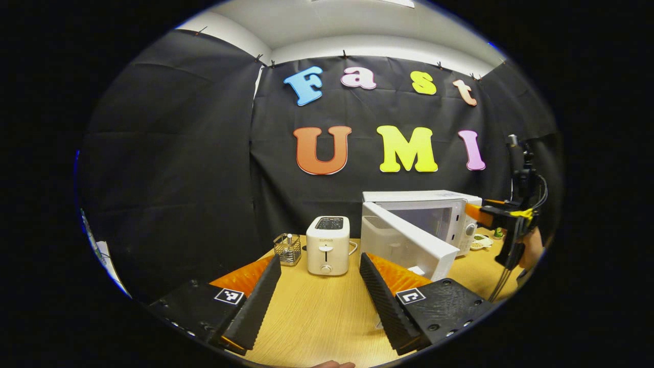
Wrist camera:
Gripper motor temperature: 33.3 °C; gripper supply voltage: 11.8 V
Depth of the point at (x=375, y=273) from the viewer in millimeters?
About 102 mm.

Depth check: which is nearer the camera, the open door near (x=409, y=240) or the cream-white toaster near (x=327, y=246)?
The open door.

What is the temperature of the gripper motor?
The gripper motor temperature is 33.3 °C.

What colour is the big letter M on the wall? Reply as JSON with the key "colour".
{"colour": "yellow"}

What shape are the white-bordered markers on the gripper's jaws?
The markers on the gripper's jaws are square.

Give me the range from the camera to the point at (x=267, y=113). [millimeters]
About 806 mm.

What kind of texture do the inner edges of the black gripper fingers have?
The inner edges of the black gripper fingers are ridged, with small teeth along them.

